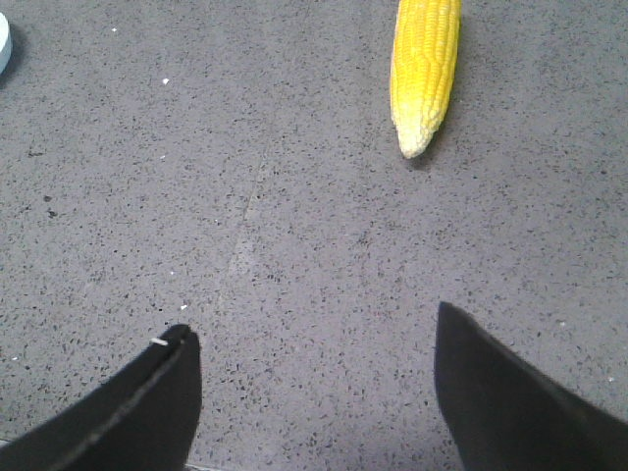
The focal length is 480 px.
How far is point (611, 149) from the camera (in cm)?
33.9
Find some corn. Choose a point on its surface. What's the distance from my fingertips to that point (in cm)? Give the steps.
Where the fingertips would meet: pixel (323, 356), depth ~ 11.7 cm
Corn: pixel (428, 24), depth ~ 37.0 cm
Ahead = object depth - fingertip depth = 37.0 - 11.7 = 25.3 cm
Right of the fingertips ~ 8.6 cm
Down from the fingertips ~ -18.4 cm
Distance = sqrt(ahead**2 + right**2 + down**2) = sqrt(25.3**2 + 8.6**2 + (-18.4)**2) = 32.4 cm
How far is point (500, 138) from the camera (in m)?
0.36
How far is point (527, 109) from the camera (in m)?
0.37
